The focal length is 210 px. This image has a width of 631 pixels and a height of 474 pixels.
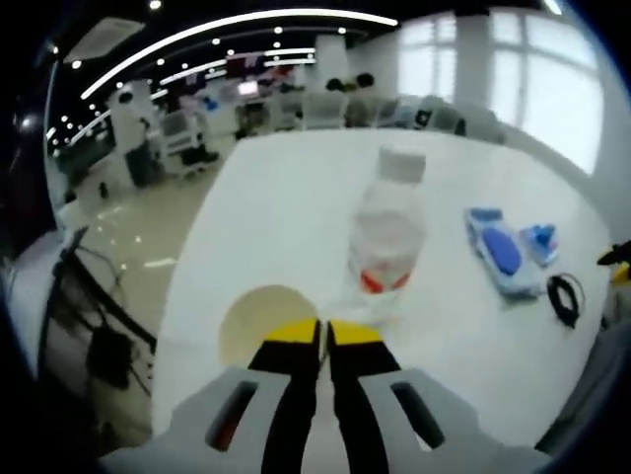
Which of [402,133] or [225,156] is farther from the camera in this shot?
[225,156]

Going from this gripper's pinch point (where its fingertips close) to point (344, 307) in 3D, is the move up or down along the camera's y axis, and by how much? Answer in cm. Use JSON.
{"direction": "down", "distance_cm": 3.3}

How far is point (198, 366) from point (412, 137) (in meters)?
1.059

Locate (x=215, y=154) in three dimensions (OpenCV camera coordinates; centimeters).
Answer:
(-160.2, -117.7, 269.3)

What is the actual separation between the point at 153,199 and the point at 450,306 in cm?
318.1

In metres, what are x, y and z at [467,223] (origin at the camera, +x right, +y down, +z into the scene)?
(0.283, -0.019, 0.338)

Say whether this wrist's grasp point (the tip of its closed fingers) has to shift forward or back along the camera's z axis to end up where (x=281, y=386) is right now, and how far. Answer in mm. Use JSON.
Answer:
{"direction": "back", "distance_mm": 67}

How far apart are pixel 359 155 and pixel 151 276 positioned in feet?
5.413

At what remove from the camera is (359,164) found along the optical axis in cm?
54.8

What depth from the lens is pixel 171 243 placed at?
1.503m

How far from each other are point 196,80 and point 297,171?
10.433ft

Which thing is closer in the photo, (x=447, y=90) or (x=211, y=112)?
(x=447, y=90)

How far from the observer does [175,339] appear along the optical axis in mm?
179

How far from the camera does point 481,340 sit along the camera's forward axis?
169 mm

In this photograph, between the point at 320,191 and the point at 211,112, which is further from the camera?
the point at 211,112

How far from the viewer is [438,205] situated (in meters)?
0.386

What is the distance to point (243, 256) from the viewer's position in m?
0.289

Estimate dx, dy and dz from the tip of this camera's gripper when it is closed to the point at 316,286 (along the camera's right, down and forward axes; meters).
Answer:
(-0.004, 0.014, 0.124)

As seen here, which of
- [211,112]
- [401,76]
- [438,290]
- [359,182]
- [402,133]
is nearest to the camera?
[438,290]

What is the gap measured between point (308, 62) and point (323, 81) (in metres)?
0.714

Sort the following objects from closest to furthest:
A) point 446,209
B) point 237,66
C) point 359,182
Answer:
point 446,209, point 359,182, point 237,66

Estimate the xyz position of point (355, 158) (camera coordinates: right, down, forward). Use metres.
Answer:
(0.097, -0.221, 0.590)

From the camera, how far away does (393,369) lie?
6.5 cm

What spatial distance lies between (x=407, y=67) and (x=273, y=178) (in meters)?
4.342

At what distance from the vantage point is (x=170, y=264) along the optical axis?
4.296ft

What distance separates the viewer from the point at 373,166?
54.2cm

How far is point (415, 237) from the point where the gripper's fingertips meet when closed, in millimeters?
83
